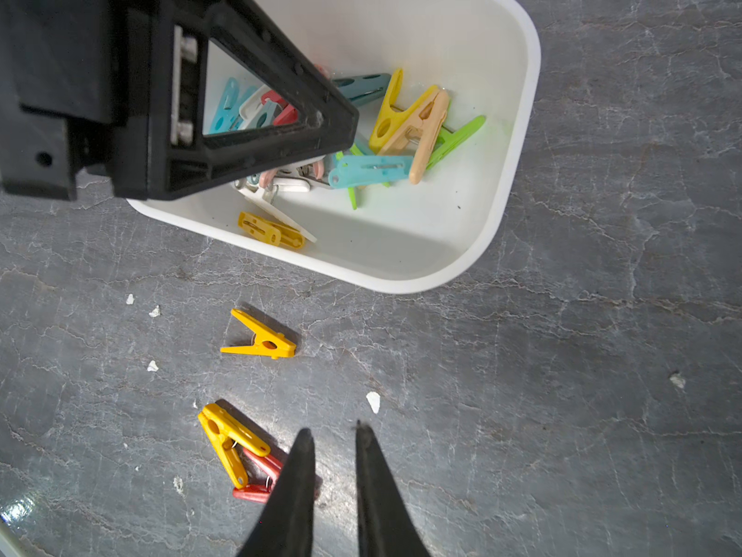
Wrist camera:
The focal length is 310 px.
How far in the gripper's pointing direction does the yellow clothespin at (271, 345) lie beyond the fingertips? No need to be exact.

12cm

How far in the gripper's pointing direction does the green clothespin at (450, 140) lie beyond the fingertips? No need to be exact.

16cm

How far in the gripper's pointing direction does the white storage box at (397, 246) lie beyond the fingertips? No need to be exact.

14cm

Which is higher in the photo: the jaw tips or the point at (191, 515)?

the jaw tips

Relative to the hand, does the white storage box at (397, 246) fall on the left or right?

right

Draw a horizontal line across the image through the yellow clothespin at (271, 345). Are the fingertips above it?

no

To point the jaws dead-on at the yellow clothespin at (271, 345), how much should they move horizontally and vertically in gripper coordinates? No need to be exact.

4cm left; 6cm down

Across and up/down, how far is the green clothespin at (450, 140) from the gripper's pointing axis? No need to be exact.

8cm right; 7cm up

